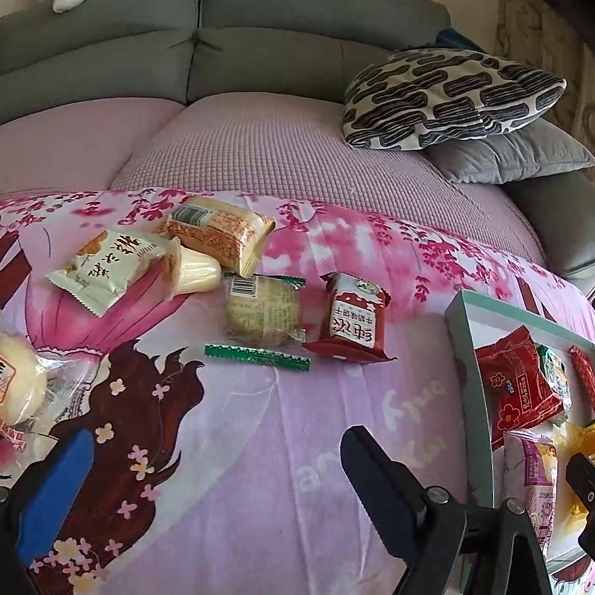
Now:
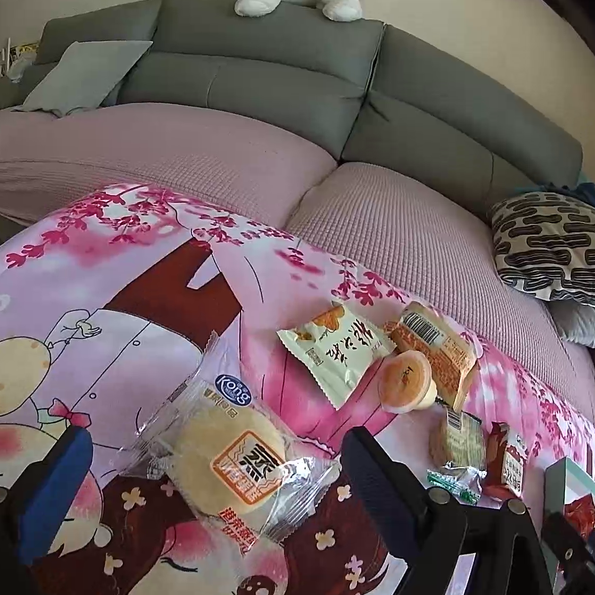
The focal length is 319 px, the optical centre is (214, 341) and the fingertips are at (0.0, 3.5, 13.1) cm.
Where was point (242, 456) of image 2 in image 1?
out of view
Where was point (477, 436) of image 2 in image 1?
[285, 295]
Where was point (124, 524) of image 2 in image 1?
out of view
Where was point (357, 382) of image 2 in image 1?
[125, 287]
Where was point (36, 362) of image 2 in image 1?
out of view
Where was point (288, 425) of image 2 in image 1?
[62, 342]
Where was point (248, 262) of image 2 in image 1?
[45, 231]
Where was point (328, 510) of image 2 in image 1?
[102, 405]
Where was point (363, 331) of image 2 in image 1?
[127, 242]
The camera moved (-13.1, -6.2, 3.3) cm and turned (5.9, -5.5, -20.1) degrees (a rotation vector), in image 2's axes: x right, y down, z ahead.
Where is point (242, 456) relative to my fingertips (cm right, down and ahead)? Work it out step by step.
In image 1: out of view, so can't triangulate
Depth by eye ≈ 12.7 cm
Right of the camera ≈ 1.2 cm
Down from the camera ≈ 4.8 cm
From the fingertips = (right, down, depth) - fingertips = (1.2, 4.8, 12.7) - (0.0, 3.5, 13.1) = (1.2, 1.3, -0.4) cm
If I closed now, would that point be between the fingertips? maybe
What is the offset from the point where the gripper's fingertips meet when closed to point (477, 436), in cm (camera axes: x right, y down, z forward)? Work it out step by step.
In image 1: (285, 295)
Lens distortion: too large to triangulate
Depth by eye ≈ 17.7 cm
Right of the camera ≈ 20.5 cm
Down from the camera ≈ 7.5 cm
From the fingertips = (right, down, depth) - fingertips = (20.5, 7.5, 17.7) - (0.0, 3.5, 13.1) = (20.5, 4.0, 4.6) cm
If I closed now, would that point be between the fingertips? no
